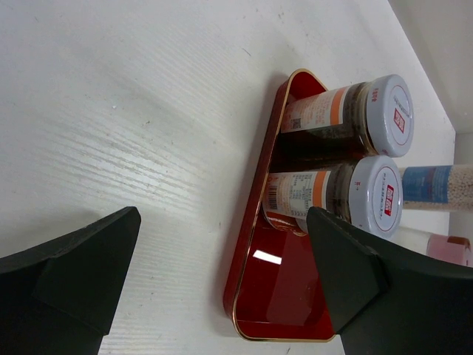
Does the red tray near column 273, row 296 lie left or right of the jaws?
right
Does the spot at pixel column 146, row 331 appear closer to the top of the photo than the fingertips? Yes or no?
no
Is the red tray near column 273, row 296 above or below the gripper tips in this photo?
below
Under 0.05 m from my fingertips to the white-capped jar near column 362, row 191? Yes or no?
no
